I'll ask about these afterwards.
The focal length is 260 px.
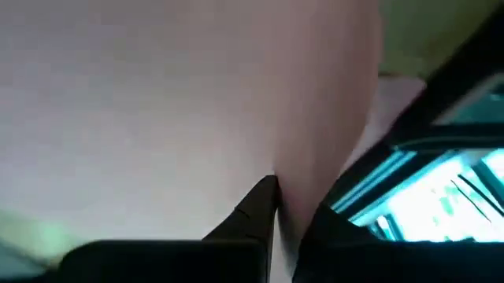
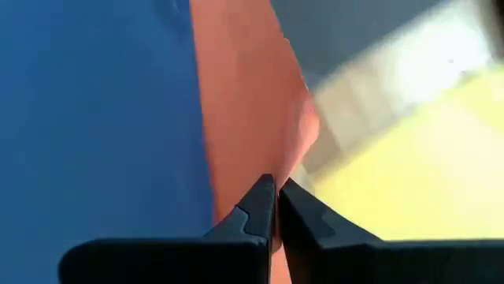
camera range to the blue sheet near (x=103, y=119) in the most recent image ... 7.5 in.
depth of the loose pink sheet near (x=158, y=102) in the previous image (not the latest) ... 5.4 in.
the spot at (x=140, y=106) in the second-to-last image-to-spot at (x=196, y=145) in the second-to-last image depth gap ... 1.1 in.
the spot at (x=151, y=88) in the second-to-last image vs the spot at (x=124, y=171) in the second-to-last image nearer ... The spot at (x=151, y=88) in the second-to-last image.
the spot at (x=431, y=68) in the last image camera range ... 11.2 in.
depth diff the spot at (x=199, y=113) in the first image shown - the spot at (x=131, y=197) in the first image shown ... -2.0 in.
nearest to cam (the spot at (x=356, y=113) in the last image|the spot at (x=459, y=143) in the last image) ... The spot at (x=356, y=113) in the last image.
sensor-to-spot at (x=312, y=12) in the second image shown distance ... 9.5 in.
